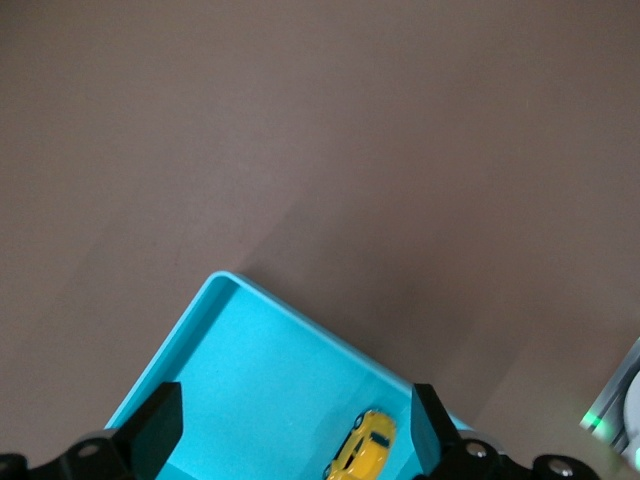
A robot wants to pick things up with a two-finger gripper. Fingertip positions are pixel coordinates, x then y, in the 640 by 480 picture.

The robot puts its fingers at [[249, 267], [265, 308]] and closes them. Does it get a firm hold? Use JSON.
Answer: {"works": false, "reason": "slips"}

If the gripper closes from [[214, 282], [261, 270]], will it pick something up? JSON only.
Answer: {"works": false, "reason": "finger_hits_object"}

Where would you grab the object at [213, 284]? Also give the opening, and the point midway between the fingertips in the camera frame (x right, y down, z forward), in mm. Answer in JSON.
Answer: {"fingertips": [[165, 322], [189, 346]], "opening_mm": 32, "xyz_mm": [-136, 84, 362]}

